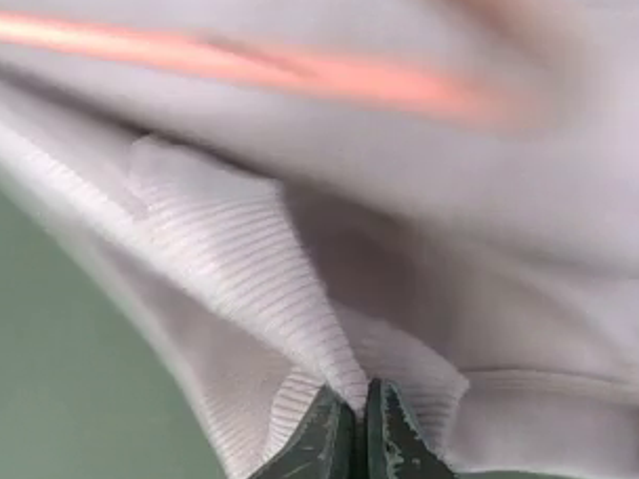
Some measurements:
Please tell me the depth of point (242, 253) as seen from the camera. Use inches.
It's 5.6 in away.
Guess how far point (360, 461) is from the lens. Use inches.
About 4.2 in.
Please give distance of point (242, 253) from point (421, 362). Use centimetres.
That's roughly 4.0 cm.
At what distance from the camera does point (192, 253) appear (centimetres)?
I'd say 14.6 cm.
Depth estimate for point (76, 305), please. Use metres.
That's 0.231 m.
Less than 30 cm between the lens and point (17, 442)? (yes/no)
yes
